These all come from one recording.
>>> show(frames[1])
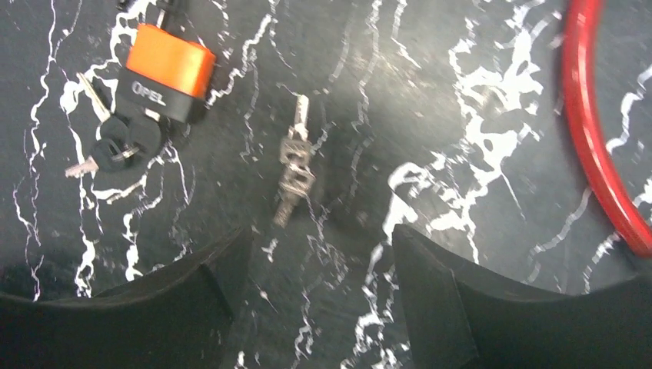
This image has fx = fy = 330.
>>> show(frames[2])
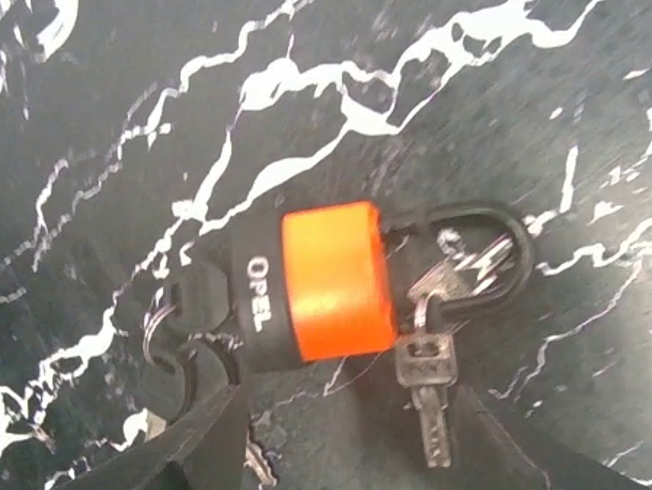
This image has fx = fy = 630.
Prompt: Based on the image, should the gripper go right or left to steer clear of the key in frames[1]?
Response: right

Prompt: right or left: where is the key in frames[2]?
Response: right

